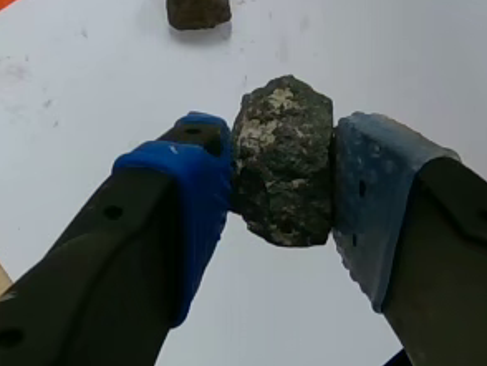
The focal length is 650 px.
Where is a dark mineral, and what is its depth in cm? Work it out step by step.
Location: (284, 125)
Edge pixels: (282, 78), (282, 245)
Size in the image = 245 − 78 = 167 px
True size ≈ 3.7 cm
Distance = focal length × true size ÷ size in the image = 650 × 3.7 ÷ 167 = 14.4 cm
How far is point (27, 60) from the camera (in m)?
0.27
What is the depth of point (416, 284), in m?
0.11
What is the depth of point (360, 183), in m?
0.13
